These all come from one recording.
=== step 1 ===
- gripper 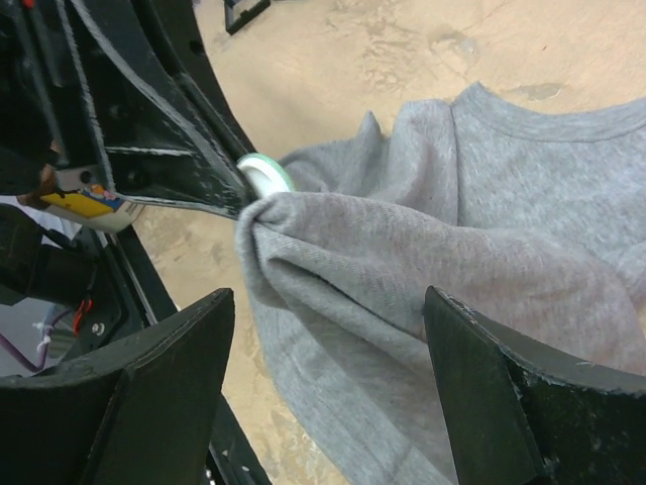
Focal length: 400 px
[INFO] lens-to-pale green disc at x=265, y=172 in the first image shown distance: 6 inches
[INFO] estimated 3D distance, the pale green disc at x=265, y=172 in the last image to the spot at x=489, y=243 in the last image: 4 inches
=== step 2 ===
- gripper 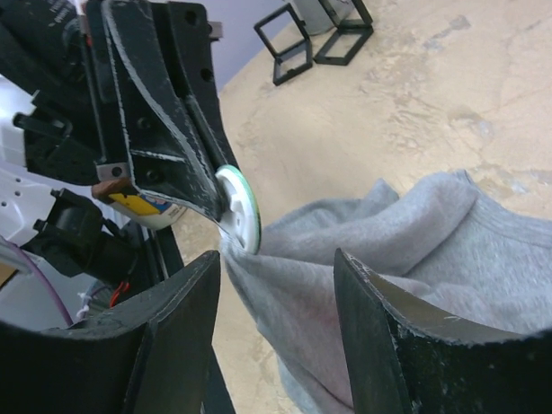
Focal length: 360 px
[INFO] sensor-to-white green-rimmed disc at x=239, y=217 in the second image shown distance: 6 inches
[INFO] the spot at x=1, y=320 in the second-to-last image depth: 23 inches
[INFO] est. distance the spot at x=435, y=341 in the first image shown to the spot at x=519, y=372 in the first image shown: 2 inches
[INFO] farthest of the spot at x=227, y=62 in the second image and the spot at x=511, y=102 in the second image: The spot at x=227, y=62 in the second image
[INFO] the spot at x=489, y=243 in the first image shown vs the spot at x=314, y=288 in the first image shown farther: The spot at x=489, y=243 in the first image shown
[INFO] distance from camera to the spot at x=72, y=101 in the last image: 10 inches
